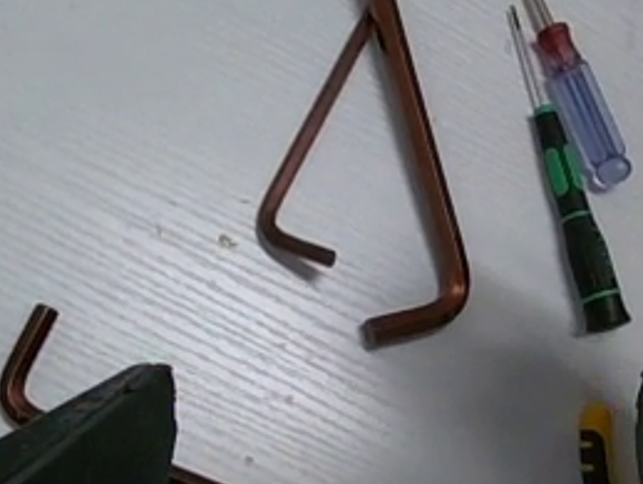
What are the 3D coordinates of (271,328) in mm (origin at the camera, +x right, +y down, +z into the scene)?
(-17, 32, 362)

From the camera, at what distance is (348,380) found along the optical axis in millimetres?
363

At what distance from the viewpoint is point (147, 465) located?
0.14 meters

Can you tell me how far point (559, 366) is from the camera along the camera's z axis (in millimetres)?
385

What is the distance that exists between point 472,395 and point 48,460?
0.28 metres

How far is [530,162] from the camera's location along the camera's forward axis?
0.41 m

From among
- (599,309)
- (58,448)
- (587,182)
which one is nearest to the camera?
(58,448)

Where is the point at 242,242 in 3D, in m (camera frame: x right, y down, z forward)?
(-0.028, 0.000, 0.368)

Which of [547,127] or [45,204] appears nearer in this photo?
[45,204]

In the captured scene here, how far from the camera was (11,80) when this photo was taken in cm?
36.6

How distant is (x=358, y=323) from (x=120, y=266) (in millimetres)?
89

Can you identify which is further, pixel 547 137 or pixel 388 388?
pixel 547 137

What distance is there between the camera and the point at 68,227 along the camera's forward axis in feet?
1.17

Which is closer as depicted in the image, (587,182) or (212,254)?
(212,254)

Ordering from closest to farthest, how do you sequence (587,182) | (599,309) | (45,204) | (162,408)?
(162,408) → (45,204) → (599,309) → (587,182)

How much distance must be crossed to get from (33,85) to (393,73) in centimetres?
13.6

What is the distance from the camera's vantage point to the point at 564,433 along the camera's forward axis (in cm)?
37.7

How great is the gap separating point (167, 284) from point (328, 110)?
9.5 centimetres

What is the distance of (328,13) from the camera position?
404 mm

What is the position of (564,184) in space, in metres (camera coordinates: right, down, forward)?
(0.101, -0.024, 0.397)

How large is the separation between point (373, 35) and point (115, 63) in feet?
0.34

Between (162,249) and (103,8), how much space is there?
0.316 ft

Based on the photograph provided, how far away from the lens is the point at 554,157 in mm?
401
